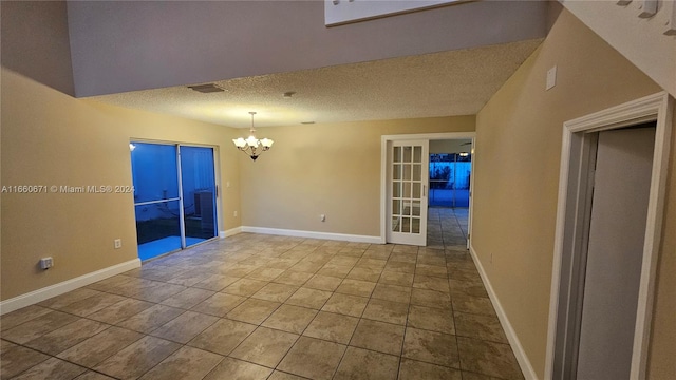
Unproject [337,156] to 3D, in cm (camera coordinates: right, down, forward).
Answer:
(-1, -68, 541)

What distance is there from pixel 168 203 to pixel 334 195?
3080mm

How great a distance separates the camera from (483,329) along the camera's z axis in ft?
8.36

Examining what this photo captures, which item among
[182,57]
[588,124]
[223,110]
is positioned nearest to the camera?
[588,124]

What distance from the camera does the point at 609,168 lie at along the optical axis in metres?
1.40

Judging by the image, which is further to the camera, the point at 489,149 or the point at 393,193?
the point at 393,193

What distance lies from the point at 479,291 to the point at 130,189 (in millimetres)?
5153

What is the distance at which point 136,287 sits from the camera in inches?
138

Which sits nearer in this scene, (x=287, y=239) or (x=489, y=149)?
(x=489, y=149)

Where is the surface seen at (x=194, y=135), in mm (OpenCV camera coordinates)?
(-2733, -1039, 5082)

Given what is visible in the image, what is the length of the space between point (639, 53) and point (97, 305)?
472 cm

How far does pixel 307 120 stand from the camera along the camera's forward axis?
5094 mm

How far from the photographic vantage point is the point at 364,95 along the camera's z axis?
10.9ft

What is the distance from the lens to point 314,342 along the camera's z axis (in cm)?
240

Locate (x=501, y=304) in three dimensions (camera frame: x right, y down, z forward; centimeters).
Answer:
(165, 116, 269)

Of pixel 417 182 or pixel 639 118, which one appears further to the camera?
pixel 417 182

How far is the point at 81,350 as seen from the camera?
2.29 metres

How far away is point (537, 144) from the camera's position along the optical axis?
1907mm

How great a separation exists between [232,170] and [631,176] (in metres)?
6.13

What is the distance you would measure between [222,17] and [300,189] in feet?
11.8

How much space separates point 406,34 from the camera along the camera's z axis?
7.02 feet

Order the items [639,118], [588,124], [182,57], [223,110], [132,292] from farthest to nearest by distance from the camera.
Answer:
[223,110] > [132,292] > [182,57] > [588,124] > [639,118]

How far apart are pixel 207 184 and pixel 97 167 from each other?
2.20 m
